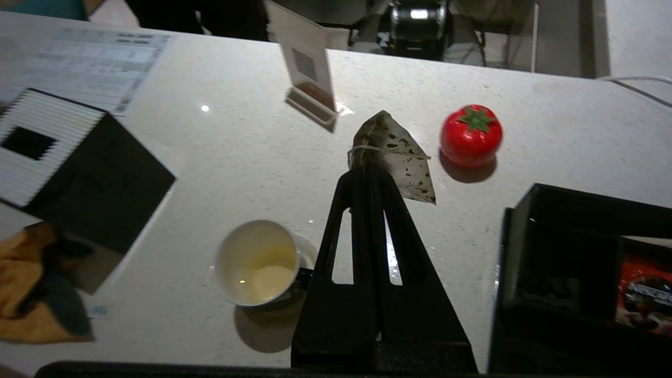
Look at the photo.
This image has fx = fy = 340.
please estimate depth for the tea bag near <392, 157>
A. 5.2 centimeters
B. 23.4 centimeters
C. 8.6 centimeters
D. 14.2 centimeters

D

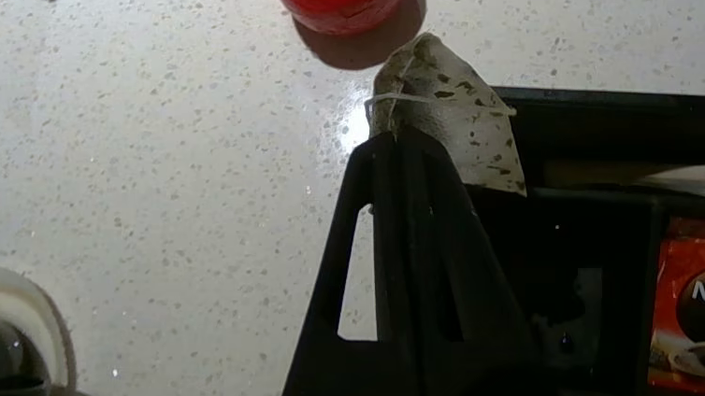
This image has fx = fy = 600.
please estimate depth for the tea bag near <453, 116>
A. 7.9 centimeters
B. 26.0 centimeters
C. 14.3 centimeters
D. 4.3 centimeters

C

